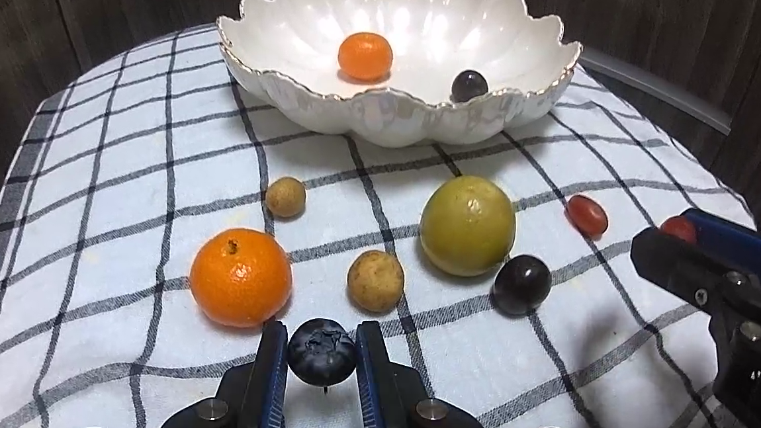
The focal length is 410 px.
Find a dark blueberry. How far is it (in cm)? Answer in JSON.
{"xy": [321, 362], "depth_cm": 11.2}
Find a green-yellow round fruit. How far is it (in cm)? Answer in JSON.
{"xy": [466, 225], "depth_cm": 17.2}
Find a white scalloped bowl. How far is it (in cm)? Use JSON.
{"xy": [511, 18], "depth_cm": 32.0}
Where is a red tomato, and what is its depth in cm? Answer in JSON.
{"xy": [587, 215], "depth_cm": 20.1}
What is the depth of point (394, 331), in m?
0.178
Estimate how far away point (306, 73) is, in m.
0.335
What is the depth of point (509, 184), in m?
0.240
